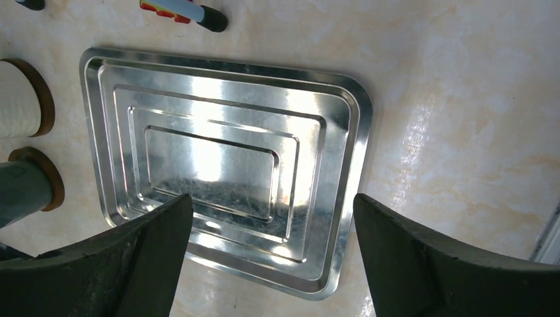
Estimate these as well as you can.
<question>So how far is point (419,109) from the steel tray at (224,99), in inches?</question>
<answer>7.5</answer>
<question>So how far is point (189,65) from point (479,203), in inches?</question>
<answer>12.1</answer>
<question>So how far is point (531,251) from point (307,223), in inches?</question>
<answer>8.0</answer>
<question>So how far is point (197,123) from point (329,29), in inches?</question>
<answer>6.8</answer>
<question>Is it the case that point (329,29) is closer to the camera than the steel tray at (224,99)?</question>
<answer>yes</answer>
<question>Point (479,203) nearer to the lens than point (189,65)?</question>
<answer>yes</answer>
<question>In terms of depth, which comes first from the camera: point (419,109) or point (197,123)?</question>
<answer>point (419,109)</answer>
